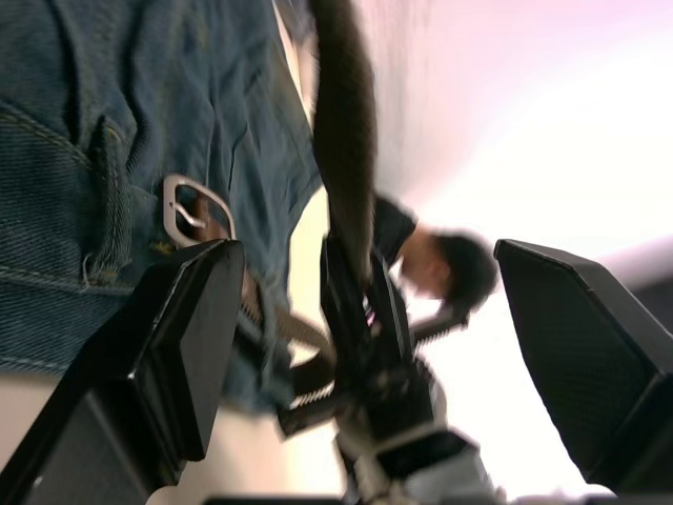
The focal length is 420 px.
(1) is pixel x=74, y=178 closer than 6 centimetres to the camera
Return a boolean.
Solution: False
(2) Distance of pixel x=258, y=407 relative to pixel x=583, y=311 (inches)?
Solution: 9.7 inches.
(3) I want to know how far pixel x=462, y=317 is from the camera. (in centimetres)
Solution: 20.2 centimetres.
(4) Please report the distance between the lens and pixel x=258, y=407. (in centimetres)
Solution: 27.6 centimetres.
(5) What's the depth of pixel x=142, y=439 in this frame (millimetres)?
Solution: 63 millimetres.
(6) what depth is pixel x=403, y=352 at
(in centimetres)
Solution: 18.8 centimetres.
